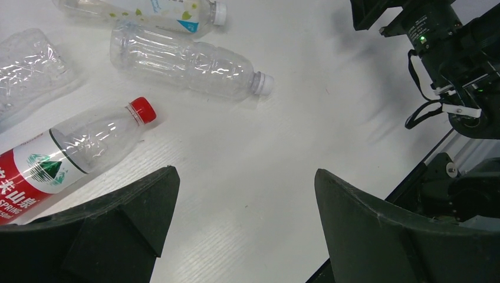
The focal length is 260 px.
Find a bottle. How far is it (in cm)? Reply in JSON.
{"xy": [87, 144], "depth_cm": 27.6}
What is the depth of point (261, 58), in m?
0.415
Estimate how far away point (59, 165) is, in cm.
25.7
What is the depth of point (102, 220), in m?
0.077
